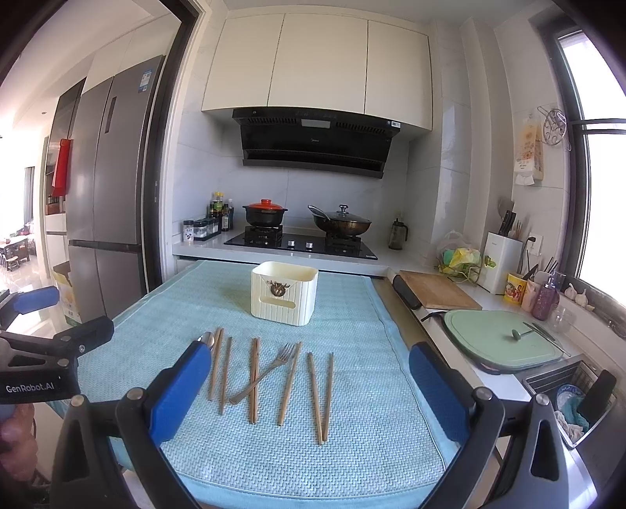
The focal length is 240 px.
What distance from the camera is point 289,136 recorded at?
1214 millimetres

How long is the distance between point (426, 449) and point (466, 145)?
1.258 meters

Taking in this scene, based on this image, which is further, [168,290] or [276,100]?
[276,100]

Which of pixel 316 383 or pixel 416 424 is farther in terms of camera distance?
pixel 316 383

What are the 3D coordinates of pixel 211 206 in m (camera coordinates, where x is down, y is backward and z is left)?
(-0.394, -1.346, 0.598)

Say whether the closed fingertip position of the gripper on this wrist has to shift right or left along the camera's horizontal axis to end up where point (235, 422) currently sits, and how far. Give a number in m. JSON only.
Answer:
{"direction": "left", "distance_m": 0.113}

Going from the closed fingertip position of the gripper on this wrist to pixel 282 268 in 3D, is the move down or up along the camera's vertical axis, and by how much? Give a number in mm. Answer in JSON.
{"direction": "up", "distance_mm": 44}

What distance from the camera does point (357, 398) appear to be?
0.378 metres

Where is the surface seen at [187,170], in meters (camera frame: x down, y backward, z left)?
(-0.514, -1.039, 0.621)

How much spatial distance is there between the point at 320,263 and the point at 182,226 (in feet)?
2.378

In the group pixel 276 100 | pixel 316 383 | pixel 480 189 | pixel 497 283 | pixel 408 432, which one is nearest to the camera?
pixel 408 432

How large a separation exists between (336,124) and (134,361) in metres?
1.297

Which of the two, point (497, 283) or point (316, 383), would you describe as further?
point (497, 283)

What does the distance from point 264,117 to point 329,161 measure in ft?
1.552

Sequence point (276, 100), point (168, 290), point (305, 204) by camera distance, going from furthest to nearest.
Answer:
point (305, 204) → point (276, 100) → point (168, 290)

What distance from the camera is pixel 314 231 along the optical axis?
5.068 ft

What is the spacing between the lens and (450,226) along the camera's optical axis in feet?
3.345

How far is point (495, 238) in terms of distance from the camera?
0.781 meters

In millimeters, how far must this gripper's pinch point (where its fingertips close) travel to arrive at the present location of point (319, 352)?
404

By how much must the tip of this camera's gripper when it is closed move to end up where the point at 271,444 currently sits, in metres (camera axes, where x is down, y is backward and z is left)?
(0.207, -0.143, 0.055)

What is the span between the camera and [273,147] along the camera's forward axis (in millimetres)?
1271

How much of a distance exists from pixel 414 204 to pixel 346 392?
1.198m

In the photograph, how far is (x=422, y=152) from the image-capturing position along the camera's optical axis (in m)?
1.133

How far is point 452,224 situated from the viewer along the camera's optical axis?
1.017 meters

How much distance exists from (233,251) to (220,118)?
86.5cm

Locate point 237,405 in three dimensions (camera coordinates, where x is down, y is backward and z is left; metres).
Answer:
(0.219, -0.335, 0.117)

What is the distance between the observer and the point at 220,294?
72.4 cm
